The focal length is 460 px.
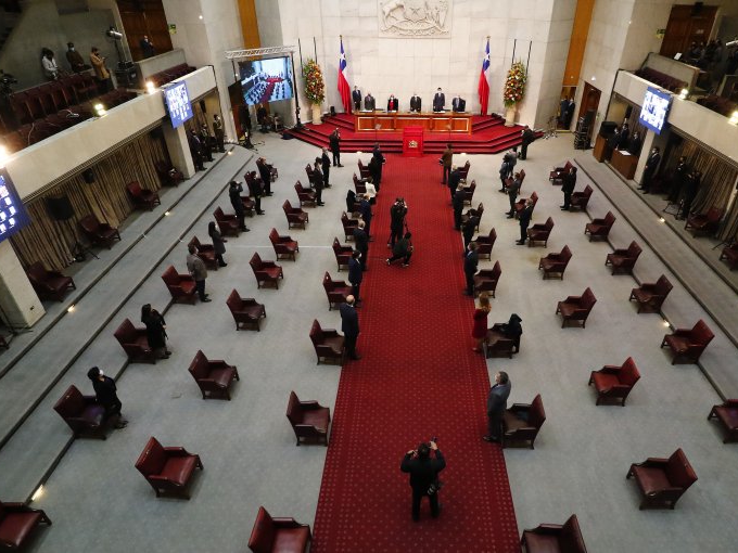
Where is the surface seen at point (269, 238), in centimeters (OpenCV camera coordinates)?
(-280, -111, 1339)

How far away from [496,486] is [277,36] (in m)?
21.8

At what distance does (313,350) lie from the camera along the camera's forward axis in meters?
9.85

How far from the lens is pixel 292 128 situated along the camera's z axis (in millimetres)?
23429

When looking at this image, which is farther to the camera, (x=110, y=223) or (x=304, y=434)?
(x=110, y=223)

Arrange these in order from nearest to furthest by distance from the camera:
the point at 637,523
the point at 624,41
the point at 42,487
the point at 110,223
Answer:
the point at 637,523 → the point at 42,487 → the point at 110,223 → the point at 624,41

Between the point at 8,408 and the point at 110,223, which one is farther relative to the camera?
the point at 110,223

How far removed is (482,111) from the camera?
76.8 feet

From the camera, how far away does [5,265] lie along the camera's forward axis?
9.95 m

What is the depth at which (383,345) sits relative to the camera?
988 cm

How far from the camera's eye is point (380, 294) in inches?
451

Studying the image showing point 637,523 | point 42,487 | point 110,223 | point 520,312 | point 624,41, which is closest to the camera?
point 637,523

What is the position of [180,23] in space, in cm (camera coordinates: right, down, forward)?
(-733, -997, 1864)

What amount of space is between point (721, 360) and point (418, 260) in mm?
7382

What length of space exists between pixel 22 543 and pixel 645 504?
8.61m

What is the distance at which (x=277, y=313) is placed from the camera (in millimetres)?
11013

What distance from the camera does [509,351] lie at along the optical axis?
9.25 meters

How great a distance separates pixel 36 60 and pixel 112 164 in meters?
5.13

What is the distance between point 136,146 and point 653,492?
16.7 metres

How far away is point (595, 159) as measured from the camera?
1892 centimetres

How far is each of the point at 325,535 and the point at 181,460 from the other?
2.56 meters

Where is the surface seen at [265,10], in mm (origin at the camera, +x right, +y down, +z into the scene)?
(-4715, -12327, 21581)

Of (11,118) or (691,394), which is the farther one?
(11,118)
